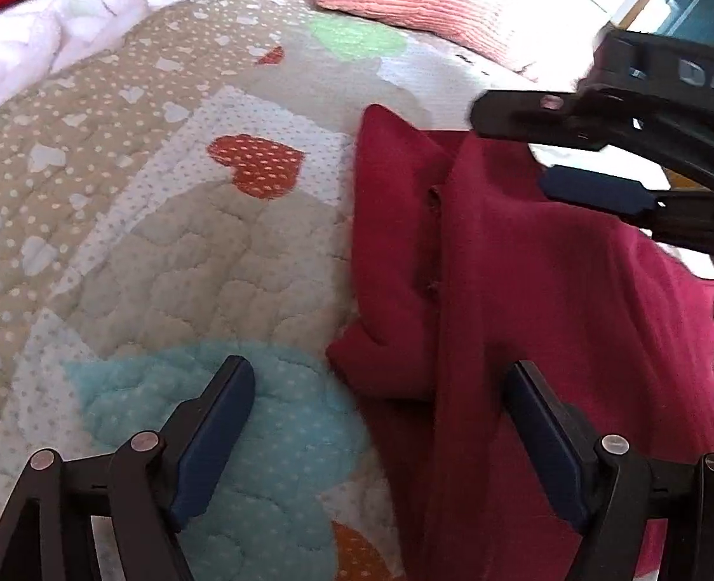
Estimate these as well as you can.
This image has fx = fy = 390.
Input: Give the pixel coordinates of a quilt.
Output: (131,234)
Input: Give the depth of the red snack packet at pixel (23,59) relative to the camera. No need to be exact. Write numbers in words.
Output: Not in this picture
